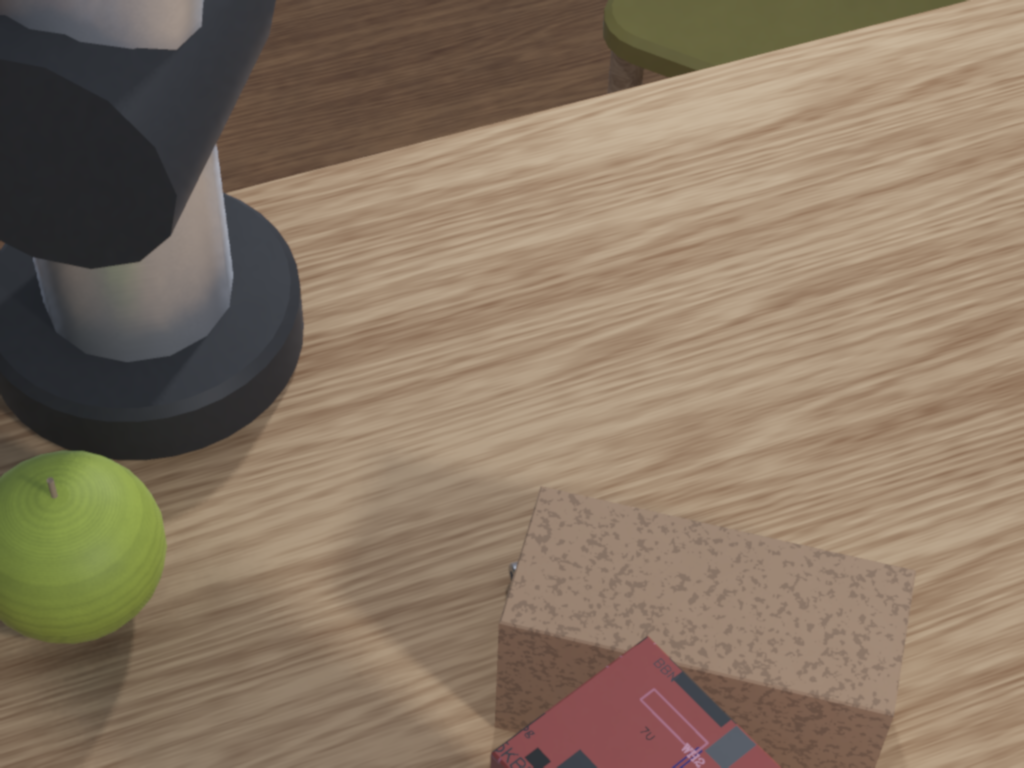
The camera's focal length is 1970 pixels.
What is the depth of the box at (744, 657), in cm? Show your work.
Physical size ≈ 14.1 cm
Endpoints: (505, 604), (897, 691)
Size in the image = sqrt((897 - 505)^2 + (691 - 604)^2) = 402 px
Distance from the camera = focal length * physical size / size in the image = 1970 * 14.1 / 402 = 69.1 cm
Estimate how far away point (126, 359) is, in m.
0.819
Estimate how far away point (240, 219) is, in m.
0.872
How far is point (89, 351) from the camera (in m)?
0.821
